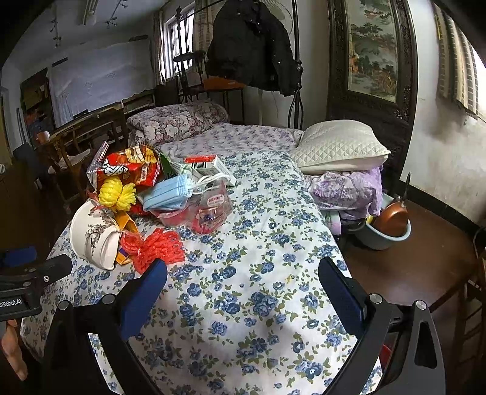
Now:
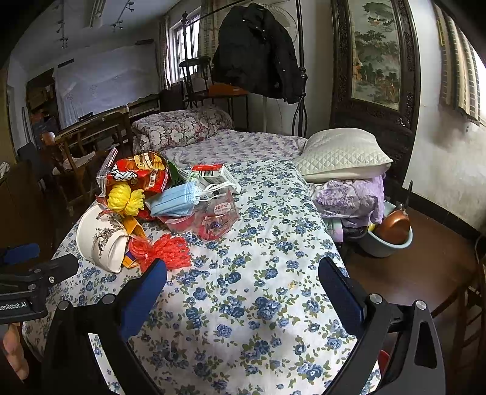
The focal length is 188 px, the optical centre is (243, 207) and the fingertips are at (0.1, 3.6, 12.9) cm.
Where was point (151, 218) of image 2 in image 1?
[144, 213]
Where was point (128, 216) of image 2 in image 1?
[120, 212]
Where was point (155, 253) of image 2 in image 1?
[147, 248]
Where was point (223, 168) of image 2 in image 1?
[216, 160]
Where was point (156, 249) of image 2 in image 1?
[148, 244]
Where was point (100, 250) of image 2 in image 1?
[93, 247]
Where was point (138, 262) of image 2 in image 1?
[131, 258]
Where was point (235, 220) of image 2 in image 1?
[229, 212]
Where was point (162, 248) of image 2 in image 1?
[154, 243]
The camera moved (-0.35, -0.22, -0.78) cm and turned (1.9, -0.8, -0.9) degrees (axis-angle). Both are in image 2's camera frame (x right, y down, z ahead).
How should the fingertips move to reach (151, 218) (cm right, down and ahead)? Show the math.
Same point in image 1: (144, 213)
Lens distortion: too large to triangulate
Estimated depth ~ 27.4 cm
Right of the camera ~ -14.7 cm
Down from the camera ~ 1.8 cm
From the fingertips = (right, down, depth) - fingertips = (-14.7, 1.8, 27.4) - (0.1, 3.6, 12.9) = (-14.8, -1.8, 14.5) cm
Would closing now pinch that exact spot? no
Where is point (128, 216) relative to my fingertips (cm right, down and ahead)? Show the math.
Same point in image 1: (120, 212)
Lens distortion: too large to triangulate
Estimated depth ~ 22.2 cm
Right of the camera ~ -15.7 cm
Down from the camera ~ 1.3 cm
From the fingertips = (right, down, depth) - fingertips = (-15.7, 1.3, 22.2) - (0.1, 3.6, 12.9) = (-15.8, -2.3, 9.3) cm
Would closing now pinch that exact spot? no
